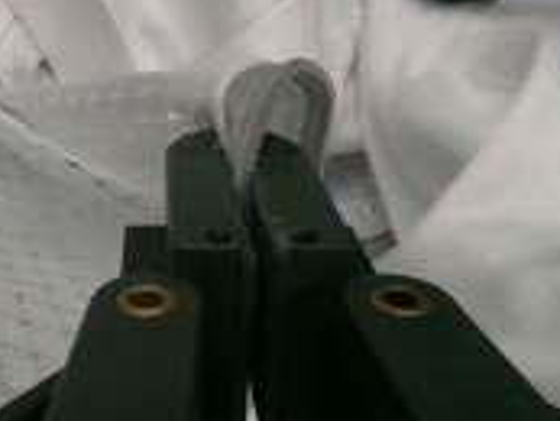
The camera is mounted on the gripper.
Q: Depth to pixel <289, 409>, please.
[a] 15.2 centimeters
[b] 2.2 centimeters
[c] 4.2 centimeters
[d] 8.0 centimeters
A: [d]
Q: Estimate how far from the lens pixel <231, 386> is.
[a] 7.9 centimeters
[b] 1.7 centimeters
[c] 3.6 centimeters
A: [a]
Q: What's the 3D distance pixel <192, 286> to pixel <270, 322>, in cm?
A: 1.1 centimeters
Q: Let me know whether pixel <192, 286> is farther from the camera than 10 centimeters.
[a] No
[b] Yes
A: [a]
